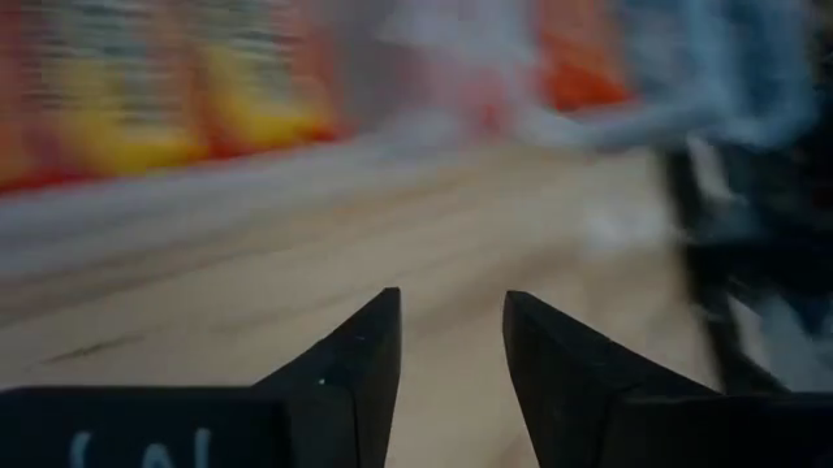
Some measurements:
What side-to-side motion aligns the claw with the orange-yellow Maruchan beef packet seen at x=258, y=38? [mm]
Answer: For the orange-yellow Maruchan beef packet seen at x=258, y=38: 104 mm left.
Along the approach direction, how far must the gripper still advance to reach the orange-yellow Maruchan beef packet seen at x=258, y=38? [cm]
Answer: Approximately 17.2 cm.
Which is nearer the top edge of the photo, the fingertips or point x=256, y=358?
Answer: The fingertips are closer to the top edge than point x=256, y=358.
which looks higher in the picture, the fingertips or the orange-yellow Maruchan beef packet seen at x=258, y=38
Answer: In the picture, the orange-yellow Maruchan beef packet seen at x=258, y=38 appears higher than the fingertips.
